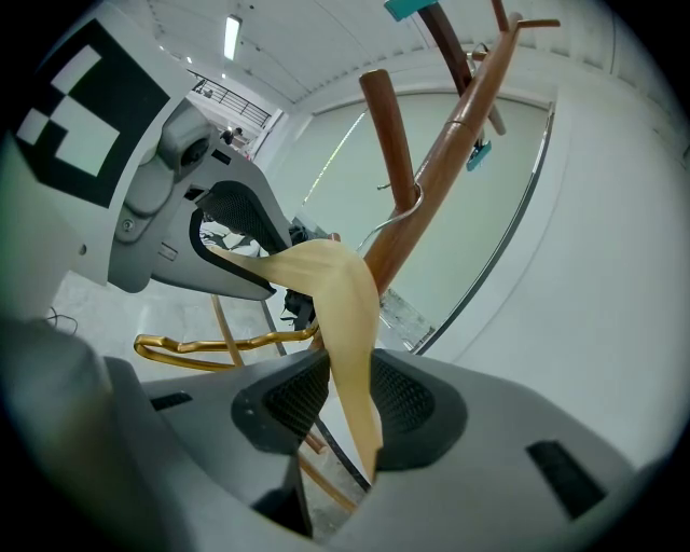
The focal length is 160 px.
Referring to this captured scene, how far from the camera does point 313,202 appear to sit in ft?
5.578

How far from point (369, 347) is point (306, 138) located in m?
3.364

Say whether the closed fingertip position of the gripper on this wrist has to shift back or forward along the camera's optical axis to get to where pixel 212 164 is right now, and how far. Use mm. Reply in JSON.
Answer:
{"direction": "back", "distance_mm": 21}

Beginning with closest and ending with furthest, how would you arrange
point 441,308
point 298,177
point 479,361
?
point 479,361 < point 441,308 < point 298,177

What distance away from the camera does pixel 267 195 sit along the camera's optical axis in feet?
0.382

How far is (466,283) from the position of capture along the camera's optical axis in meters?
0.675

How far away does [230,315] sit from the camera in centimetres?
121.2

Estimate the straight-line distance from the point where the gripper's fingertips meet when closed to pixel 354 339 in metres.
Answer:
0.014

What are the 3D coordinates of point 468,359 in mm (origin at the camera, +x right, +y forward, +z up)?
(427, 454, -306)

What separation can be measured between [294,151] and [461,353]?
3.524 meters

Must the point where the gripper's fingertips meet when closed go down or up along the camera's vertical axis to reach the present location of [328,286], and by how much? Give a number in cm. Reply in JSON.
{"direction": "up", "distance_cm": 4.3}

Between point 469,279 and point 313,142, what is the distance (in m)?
2.730

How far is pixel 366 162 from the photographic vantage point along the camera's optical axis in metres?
1.277

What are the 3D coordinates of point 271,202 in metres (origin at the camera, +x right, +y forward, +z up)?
(-0.062, 0.120, 0.058)

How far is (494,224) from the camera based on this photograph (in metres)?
0.620

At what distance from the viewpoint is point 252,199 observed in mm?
110

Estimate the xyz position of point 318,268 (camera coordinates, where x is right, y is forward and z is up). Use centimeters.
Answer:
(-2.2, 12.3, 0.3)

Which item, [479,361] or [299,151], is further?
[299,151]

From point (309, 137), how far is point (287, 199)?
1.254 meters

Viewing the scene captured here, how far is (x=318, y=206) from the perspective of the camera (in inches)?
63.64

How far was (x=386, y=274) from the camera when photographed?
141mm

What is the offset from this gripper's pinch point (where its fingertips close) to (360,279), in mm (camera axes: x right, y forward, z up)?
(17, 6, 48)

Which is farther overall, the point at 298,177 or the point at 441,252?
the point at 298,177

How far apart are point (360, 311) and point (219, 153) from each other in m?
0.159

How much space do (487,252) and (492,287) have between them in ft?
0.932

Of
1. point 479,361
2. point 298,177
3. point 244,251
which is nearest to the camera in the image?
point 479,361

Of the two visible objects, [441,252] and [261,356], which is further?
[261,356]
